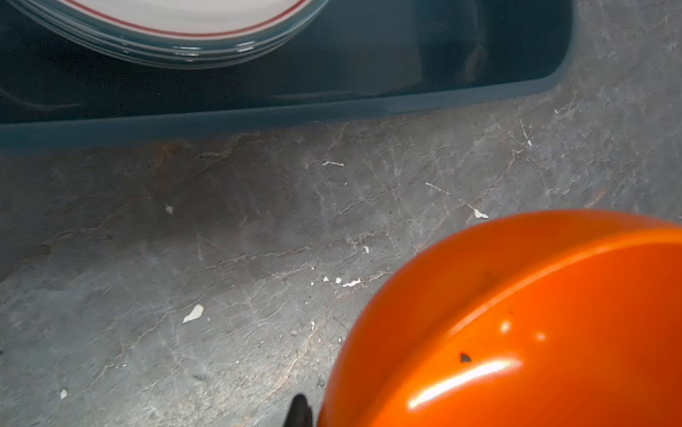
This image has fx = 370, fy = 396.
<question>Identify the one closer to the camera: point (437, 218) or point (209, 388).</question>
<answer>point (209, 388)</answer>
<question>Identify the one closer to the camera: point (268, 384) or point (385, 187).</question>
<answer>point (268, 384)</answer>
<question>Identify the one closer to the camera: point (76, 243) or point (492, 32).</question>
<answer>point (76, 243)</answer>
<question>Tell me the distance between point (19, 64) and point (437, 218).</question>
<answer>about 258 mm</answer>
<question>how far away is point (19, 64) from the camera in this shot</question>
<answer>about 158 mm</answer>
